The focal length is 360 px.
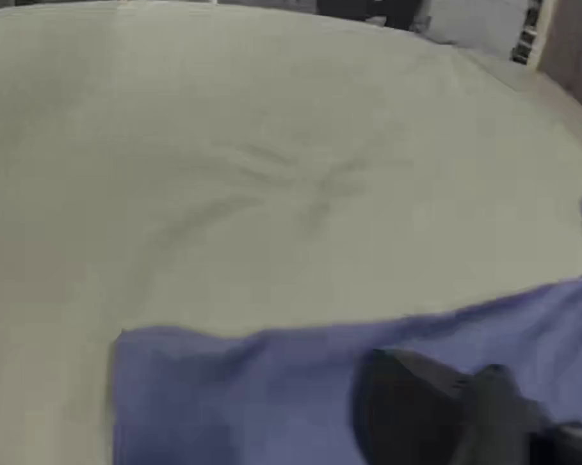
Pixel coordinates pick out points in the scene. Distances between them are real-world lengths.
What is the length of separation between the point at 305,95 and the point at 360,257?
23.2 centimetres

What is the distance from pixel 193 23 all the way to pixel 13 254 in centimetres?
51.2

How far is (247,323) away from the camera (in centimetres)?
19.4

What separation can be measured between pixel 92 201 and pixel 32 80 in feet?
0.777

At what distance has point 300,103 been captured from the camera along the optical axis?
38.8cm

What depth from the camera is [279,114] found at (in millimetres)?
358

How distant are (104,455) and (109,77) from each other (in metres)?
0.378

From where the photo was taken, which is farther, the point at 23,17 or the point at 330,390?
the point at 23,17

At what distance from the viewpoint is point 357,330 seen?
0.208 m

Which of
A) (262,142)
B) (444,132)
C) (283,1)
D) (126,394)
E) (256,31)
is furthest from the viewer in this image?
(283,1)

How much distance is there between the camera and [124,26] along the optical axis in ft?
1.578

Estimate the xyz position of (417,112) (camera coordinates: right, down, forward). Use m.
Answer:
(0.168, -0.144, 0.443)

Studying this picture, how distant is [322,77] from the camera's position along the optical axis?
45.4 cm

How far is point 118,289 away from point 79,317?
0.091 ft

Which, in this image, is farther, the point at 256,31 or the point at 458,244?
the point at 256,31

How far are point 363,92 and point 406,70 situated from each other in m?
0.174

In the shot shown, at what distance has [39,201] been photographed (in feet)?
0.682

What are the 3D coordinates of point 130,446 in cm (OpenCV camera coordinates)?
(-6.1, 9.7, 13.4)

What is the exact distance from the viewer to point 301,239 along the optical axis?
0.812 feet

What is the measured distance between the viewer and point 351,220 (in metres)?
0.272

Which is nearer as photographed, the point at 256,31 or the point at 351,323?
the point at 351,323

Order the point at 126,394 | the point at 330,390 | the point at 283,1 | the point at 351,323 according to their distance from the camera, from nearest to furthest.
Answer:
the point at 126,394 → the point at 330,390 → the point at 351,323 → the point at 283,1

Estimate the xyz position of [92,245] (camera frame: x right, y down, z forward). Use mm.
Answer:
(-119, 10, 199)
